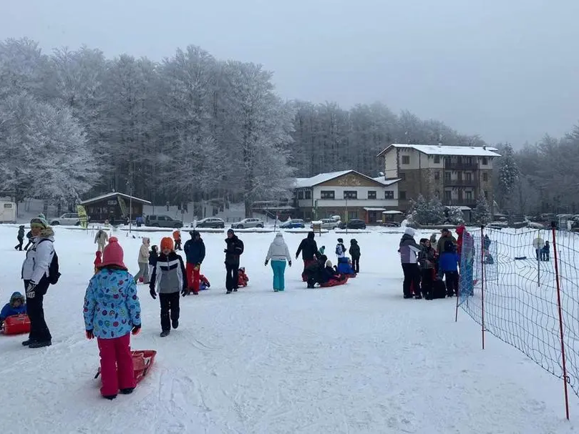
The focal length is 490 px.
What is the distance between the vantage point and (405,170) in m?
68.9

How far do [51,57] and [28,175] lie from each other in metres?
21.4

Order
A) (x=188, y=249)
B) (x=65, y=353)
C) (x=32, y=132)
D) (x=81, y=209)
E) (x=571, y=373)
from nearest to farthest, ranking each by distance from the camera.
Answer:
(x=571, y=373) → (x=65, y=353) → (x=188, y=249) → (x=81, y=209) → (x=32, y=132)

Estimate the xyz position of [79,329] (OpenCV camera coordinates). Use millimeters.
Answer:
(-3696, 1980, 8687)

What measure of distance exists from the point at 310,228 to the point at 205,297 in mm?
32393

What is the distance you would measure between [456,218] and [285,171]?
19.8 metres

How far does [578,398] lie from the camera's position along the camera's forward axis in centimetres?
508

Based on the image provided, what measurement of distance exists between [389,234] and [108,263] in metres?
33.9

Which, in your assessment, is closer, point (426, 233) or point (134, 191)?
point (426, 233)

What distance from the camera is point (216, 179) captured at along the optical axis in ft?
188

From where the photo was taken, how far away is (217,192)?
61849 millimetres

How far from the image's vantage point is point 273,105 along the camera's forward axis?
58.6 metres

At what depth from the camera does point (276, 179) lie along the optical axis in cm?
5652

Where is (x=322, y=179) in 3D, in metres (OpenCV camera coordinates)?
(4.49, -5.18, 67.47)

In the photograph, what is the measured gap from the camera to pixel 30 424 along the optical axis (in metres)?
4.65

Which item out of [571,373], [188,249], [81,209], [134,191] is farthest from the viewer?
[134,191]

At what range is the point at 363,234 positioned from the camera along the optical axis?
38006 millimetres

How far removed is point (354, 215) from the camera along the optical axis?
6593cm

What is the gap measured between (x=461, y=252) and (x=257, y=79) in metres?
51.0

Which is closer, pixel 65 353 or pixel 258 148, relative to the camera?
pixel 65 353

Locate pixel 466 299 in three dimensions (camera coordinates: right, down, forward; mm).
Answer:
(3751, 1761, 10509)

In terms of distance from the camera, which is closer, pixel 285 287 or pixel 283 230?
pixel 285 287

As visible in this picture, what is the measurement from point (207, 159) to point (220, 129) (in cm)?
567
